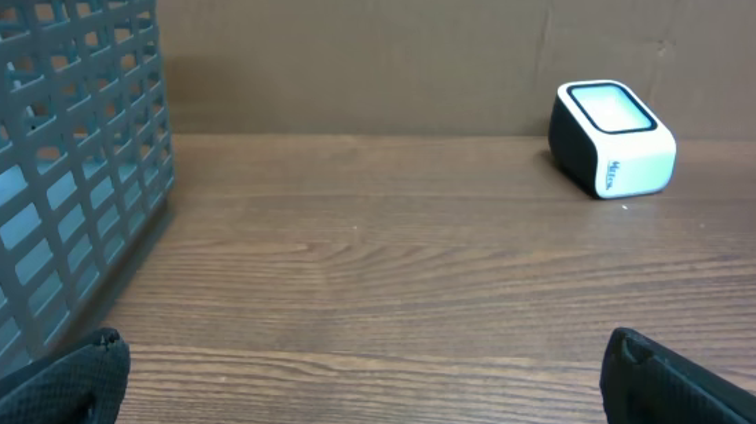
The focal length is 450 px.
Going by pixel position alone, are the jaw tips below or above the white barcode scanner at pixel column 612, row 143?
below
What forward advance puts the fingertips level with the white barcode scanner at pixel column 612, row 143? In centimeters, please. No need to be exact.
35 centimeters
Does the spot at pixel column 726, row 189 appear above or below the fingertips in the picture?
above
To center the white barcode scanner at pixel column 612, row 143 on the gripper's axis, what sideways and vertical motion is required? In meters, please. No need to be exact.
right 0.25 meters, then down 0.08 meters
